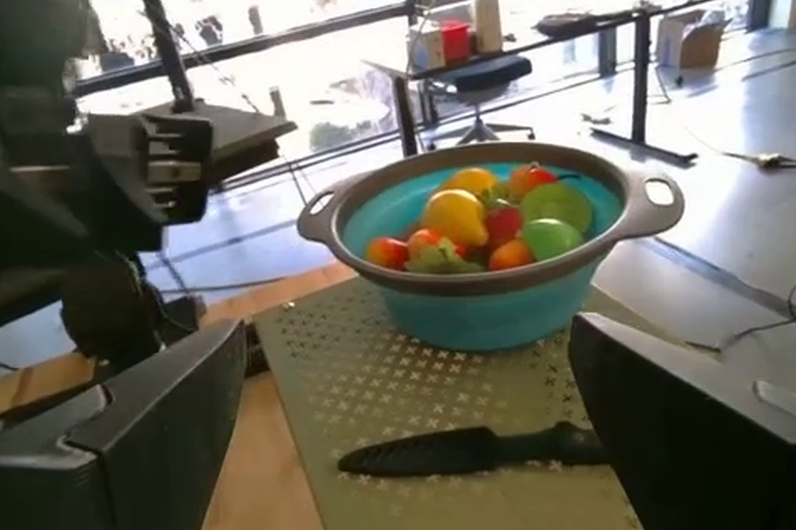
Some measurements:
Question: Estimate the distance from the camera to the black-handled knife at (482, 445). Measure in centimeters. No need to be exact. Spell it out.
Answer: twenty-eight centimetres

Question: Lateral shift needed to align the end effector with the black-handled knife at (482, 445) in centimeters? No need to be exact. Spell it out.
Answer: five centimetres right

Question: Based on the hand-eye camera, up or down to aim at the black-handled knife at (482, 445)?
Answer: down

